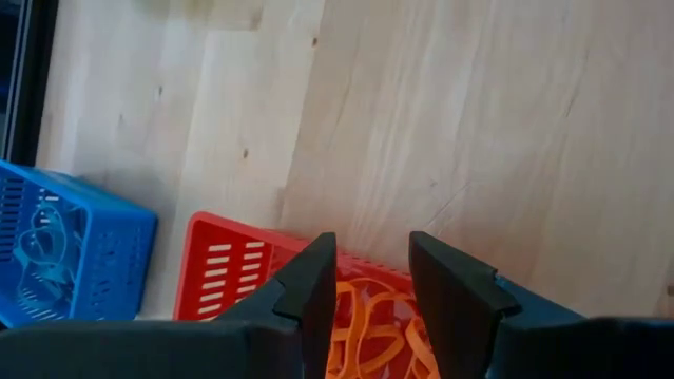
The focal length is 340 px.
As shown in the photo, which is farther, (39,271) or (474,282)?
(39,271)

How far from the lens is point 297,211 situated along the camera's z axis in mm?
212

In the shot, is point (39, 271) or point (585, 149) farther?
point (39, 271)

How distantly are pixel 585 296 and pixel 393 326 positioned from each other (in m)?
0.088

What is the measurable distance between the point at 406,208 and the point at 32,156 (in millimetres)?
380

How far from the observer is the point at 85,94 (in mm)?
308

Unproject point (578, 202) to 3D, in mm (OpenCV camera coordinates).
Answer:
(108, 6, 150)

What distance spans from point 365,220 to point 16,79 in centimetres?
37.0

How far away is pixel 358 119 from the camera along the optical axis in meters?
0.196

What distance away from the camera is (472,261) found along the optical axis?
0.082m

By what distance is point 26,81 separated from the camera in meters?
0.327

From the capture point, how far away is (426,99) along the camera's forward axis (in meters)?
0.180

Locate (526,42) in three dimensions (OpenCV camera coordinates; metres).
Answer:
(0.090, -0.069, 0.160)

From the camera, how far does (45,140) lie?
0.336m

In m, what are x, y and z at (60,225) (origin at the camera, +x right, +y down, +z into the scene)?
(-0.218, 0.028, 0.267)

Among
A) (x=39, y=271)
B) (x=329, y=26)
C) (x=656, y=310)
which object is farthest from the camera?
(x=39, y=271)

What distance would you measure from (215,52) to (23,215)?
0.754 feet

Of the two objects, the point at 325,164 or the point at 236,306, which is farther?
the point at 325,164

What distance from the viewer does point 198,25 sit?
9.85 inches

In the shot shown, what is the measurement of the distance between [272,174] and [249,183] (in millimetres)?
19

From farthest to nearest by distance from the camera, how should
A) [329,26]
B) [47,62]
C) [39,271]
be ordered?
[47,62], [39,271], [329,26]

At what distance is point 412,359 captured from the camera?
16.8cm

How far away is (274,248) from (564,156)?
164 millimetres
